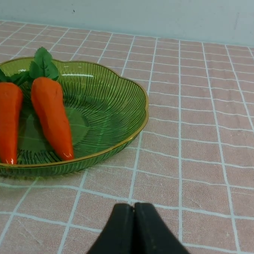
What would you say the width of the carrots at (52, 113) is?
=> 3.6 centimeters
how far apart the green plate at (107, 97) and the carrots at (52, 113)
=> 9.8 centimeters
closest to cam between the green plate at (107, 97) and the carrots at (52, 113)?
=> the carrots
